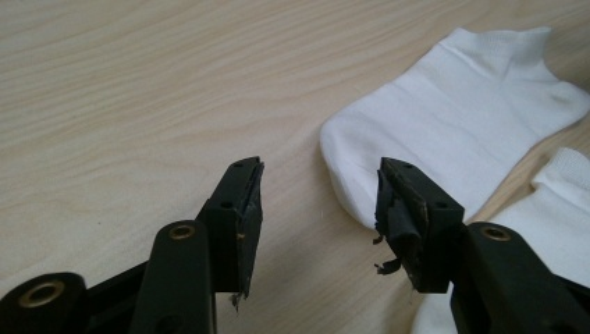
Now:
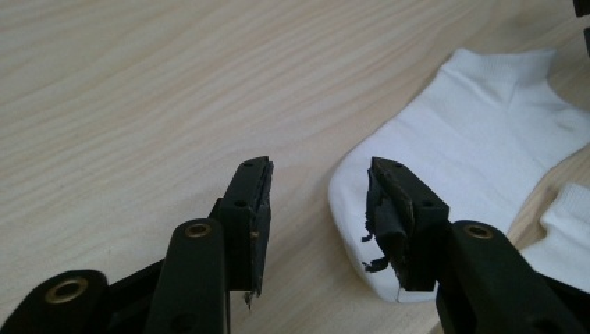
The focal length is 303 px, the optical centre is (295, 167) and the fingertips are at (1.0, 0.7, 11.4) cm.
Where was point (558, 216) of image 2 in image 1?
[550, 178]
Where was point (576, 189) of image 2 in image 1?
[568, 153]
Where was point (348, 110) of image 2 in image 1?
[347, 73]
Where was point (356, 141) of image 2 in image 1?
[353, 98]
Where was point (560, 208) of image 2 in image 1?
[551, 170]
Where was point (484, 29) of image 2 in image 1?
[483, 18]
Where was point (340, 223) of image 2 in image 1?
[332, 166]
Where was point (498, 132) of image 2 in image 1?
[492, 101]
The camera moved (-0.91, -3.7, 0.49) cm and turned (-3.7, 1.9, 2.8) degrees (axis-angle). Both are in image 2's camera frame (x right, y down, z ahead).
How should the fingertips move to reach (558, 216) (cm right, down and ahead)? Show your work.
Match in image 1: (550, 178)
Lens distortion: small
Corrected for the turn = (550, 178) rotated by (3.7, -1.9, -2.8) degrees = (533, 146)
Parallax in y = 146 - 216 = -70 px
Pixels from centre = 146 - 167 = -21 px
Depth = (focal length * move down - pixels from centre * move ahead) / parallax = (303 * (-3.7) - (-21) * 0.49) / (-70) = (-1121.1 - (-10.29)) / (-70) = -1110.81 / (-70) = 15.9 cm
Right of the camera: about 14.0 cm
Down from the camera: about 2.6 cm
From the fingertips = (right, down, depth) - fingertips = (14.0, 2.6, 15.9) - (1.0, 0.7, 11.4) = (13.0, 1.9, 4.5) cm
Between the fingers? no
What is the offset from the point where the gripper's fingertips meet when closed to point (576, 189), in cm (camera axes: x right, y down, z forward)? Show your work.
Match in image 1: (568, 153)
Lens distortion: small
Corrected for the turn = (568, 153) rotated by (3.7, -1.9, -2.8) degrees = (551, 121)
Parallax in y = 121 - 189 = -68 px
Pixels from centre = 121 - 167 = -46 px
Depth = (focal length * move down - pixels from centre * move ahead) / parallax = (303 * (-3.7) - (-46) * 0.49) / (-68) = (-1121.1 - (-22.54)) / (-68) = -1098.56 / (-68) = 16.2 cm
Right of the camera: about 15.2 cm
Down from the camera: about 1.2 cm
From the fingertips = (right, down, depth) - fingertips = (15.2, 1.2, 16.2) - (1.0, 0.7, 11.4) = (14.2, 0.5, 4.8) cm
Between the fingers? no
